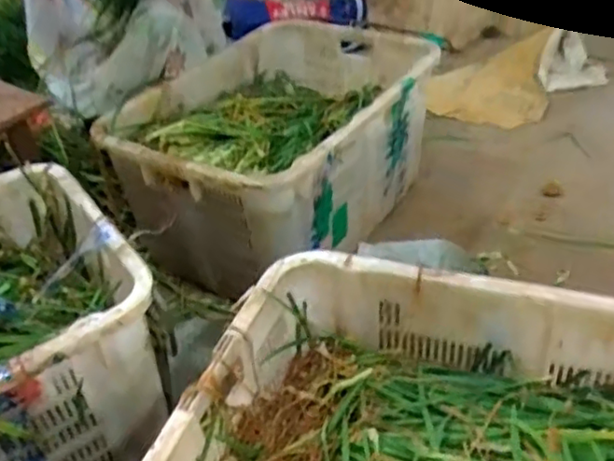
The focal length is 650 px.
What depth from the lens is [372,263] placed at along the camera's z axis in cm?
86.9

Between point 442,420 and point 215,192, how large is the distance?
610 mm

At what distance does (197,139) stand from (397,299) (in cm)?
60.8

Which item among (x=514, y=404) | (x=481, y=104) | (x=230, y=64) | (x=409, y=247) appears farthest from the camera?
(x=481, y=104)

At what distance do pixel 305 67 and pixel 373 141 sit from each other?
571 millimetres

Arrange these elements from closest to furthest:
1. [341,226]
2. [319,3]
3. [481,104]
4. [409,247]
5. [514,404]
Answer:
[514,404]
[409,247]
[341,226]
[481,104]
[319,3]

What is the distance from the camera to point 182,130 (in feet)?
4.274

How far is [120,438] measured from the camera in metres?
1.017

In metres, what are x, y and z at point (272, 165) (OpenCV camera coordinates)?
(-0.064, -0.119, 1.197)

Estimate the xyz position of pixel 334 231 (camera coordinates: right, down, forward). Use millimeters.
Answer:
(57, 3, 1352)

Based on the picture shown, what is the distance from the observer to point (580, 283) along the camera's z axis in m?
1.349

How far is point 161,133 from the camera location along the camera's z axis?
1298mm

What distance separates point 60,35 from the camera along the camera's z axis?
1.706 m

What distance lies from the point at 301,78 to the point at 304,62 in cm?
5.2

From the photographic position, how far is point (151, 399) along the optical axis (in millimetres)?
1026

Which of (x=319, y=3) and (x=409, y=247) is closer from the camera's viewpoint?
(x=409, y=247)

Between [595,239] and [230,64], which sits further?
[230,64]

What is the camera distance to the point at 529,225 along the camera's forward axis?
4.974 ft

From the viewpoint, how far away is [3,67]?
7.992 ft

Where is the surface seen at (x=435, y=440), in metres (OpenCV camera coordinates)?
(0.151, 0.248, 0.768)

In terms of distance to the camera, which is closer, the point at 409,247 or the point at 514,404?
the point at 514,404

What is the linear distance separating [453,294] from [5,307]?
675mm

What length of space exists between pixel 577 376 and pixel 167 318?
85.1cm
